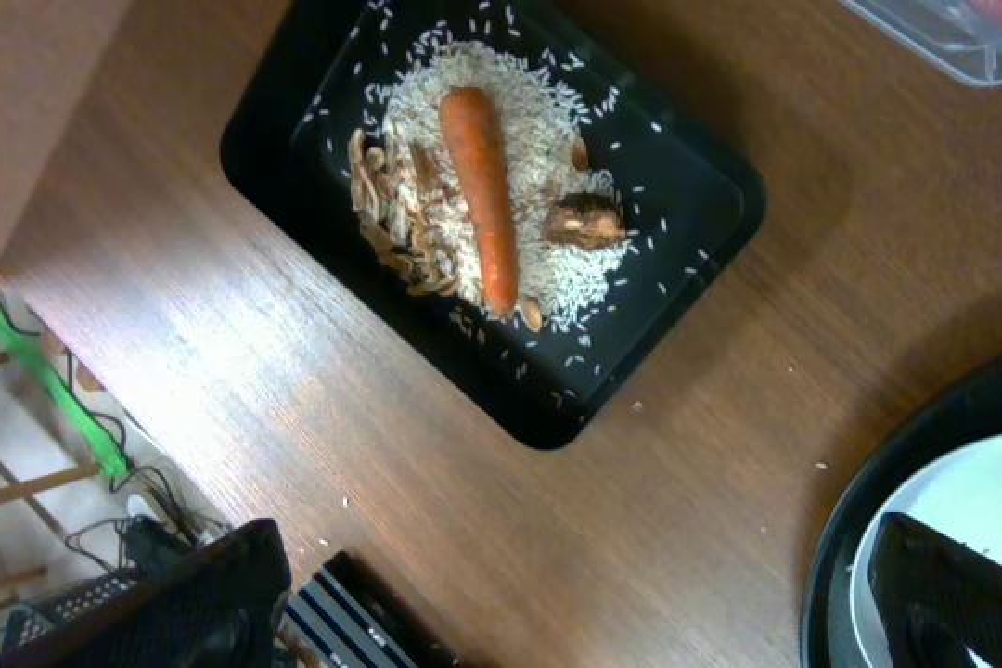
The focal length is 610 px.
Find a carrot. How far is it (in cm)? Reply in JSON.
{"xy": [468, 119], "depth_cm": 31.9}
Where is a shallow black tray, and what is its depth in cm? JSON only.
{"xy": [704, 188], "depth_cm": 32.3}
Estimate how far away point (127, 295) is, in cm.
43.6
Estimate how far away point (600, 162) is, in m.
0.33
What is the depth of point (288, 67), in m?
0.35
